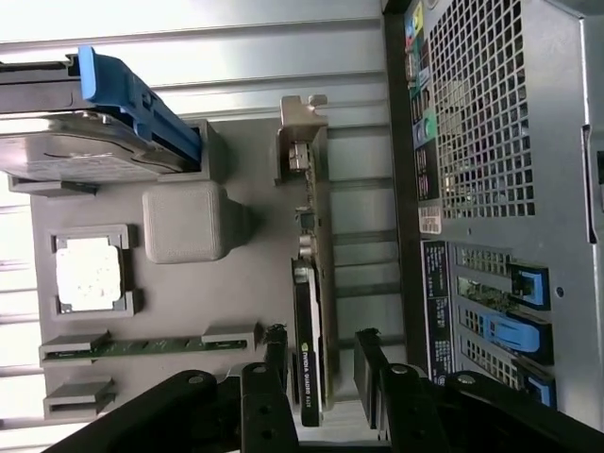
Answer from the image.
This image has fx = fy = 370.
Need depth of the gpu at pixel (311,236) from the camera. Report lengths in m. Maybe 0.200 m.
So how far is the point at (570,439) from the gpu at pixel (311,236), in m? I get 0.141 m.
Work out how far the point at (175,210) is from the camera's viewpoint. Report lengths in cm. About 13.1 cm from the camera.
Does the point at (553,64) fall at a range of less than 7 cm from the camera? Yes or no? no
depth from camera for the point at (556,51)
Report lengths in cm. About 11.9 cm from the camera.
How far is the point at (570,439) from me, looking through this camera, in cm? 7.4 cm, roughly.
